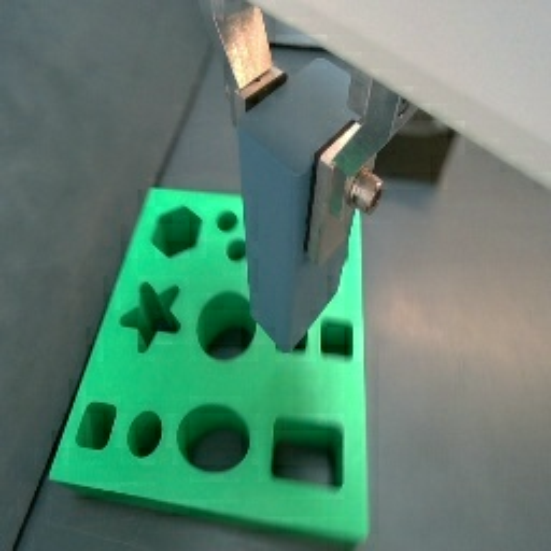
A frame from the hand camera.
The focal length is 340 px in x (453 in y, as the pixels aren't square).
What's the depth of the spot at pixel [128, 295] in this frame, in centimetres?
About 31 centimetres

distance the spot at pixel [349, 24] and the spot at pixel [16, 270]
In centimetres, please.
About 34 centimetres

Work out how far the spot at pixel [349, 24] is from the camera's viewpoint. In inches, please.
About 3 inches

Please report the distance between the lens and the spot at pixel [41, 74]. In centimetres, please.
About 36 centimetres

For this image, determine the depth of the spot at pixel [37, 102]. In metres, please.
About 0.35 metres

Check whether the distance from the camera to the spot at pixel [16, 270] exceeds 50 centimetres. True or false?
False

